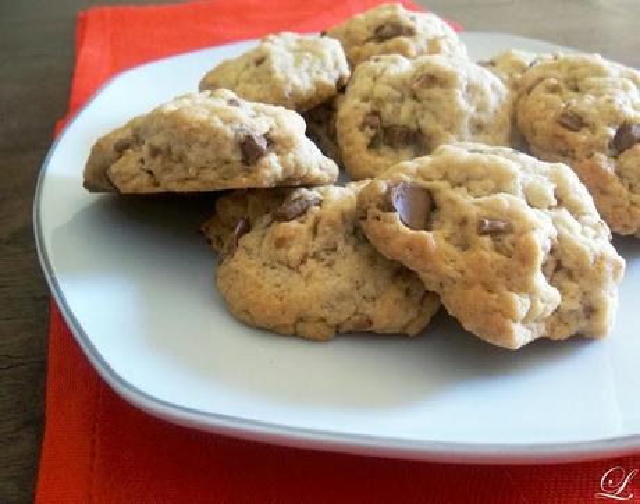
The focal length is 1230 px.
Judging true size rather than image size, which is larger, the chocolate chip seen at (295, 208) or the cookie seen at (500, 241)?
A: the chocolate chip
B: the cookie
B

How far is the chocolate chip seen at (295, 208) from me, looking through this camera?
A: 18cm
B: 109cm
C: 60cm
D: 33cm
D

